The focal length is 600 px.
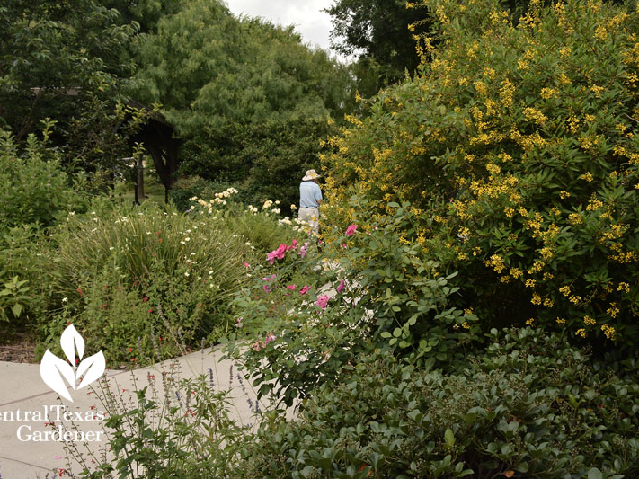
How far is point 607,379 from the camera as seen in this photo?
282 centimetres

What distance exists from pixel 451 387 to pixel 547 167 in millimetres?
1226

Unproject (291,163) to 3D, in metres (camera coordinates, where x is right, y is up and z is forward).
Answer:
(-0.82, 2.24, 17.57)

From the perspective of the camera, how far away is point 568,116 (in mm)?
3049

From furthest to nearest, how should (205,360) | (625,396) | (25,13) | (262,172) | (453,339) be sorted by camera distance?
(262,172) > (25,13) > (205,360) > (453,339) > (625,396)

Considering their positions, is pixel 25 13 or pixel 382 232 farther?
pixel 25 13

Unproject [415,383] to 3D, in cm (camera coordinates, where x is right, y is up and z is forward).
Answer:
(39, -58, 242)

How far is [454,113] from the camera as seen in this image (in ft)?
10.7

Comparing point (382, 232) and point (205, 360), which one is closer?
point (382, 232)

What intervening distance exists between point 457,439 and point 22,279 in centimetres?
529

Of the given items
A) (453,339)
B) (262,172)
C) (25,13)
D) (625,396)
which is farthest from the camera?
(262,172)

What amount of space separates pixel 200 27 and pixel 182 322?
17.6 metres

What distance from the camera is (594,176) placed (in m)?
2.90

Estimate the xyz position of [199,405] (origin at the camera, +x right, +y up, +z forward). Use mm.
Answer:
(-587, -811, 2922)

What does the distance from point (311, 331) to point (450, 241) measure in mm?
859

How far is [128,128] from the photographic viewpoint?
1091 centimetres

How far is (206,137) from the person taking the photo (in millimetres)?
18862

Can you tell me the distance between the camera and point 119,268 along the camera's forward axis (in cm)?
556

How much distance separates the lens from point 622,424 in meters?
2.48

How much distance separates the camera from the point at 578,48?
3290mm

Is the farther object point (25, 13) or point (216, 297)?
point (25, 13)

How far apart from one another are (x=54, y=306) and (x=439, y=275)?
4371 millimetres

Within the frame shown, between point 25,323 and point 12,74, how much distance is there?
620cm
